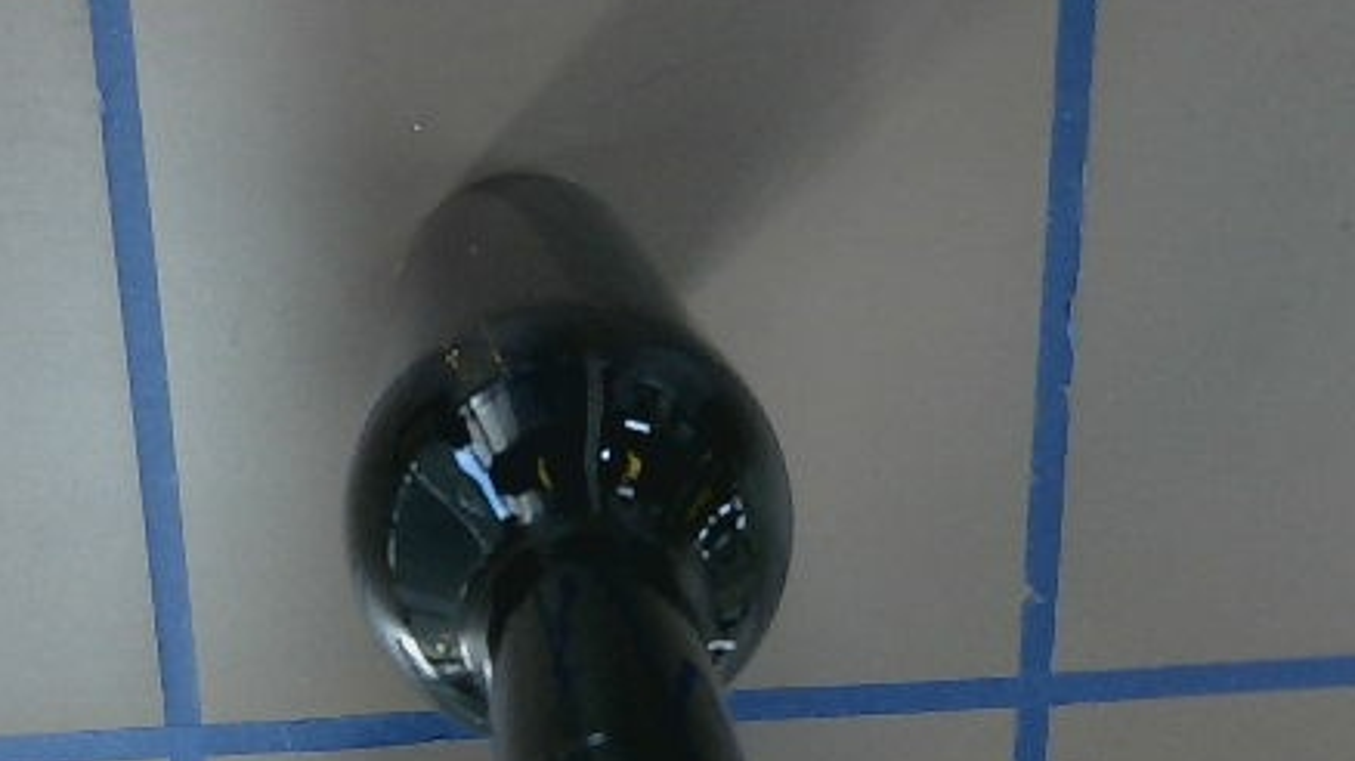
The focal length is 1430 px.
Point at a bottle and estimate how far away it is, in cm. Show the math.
Location: (567, 477)
Edge pixels: (367, 614), (772, 608)
Size in the image = sqrt((772 - 367)^2 + (614 - 608)^2) = 405 px
Physical size ≈ 6.3 cm
Depth = focal length * physical size / size in the image = 1430 * 6.3 / 405 = 22.2 cm
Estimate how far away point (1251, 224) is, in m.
0.375
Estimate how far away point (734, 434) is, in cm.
21.9
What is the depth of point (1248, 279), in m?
0.379
